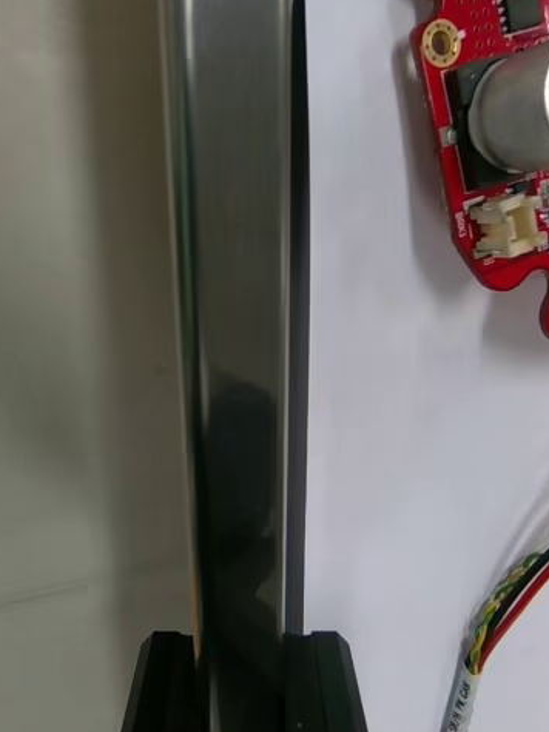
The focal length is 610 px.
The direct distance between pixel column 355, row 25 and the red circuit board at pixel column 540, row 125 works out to 3.5 centimetres.
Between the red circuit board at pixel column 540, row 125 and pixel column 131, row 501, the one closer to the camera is the red circuit board at pixel column 540, row 125.
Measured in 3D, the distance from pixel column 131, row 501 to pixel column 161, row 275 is 4.6 centimetres.
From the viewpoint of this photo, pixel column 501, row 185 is 11.7 centimetres away.
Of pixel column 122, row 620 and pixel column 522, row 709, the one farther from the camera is pixel column 522, row 709.
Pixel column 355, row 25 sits 10.2 centimetres from the camera.
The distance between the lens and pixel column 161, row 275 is 10.6 centimetres.
